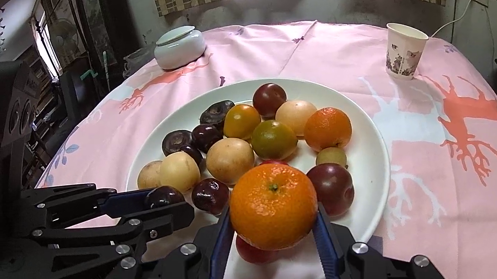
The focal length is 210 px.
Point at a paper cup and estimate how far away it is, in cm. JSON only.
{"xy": [407, 41], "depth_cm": 23.9}
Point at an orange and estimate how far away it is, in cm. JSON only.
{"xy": [272, 202], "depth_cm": 9.3}
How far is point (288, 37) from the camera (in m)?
0.453
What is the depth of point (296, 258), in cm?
14.3
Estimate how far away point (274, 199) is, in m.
0.094
